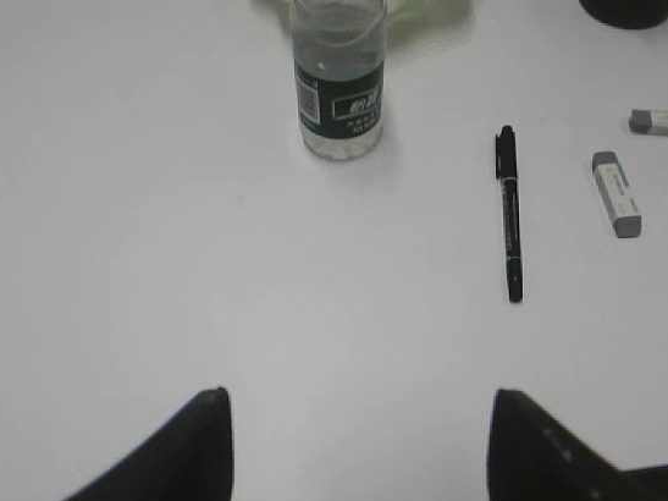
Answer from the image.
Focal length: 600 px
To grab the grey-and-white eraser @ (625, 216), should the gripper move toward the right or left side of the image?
Right.
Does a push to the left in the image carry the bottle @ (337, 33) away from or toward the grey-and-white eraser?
Away from.
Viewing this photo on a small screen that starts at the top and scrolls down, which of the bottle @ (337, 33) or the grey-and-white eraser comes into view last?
The grey-and-white eraser.
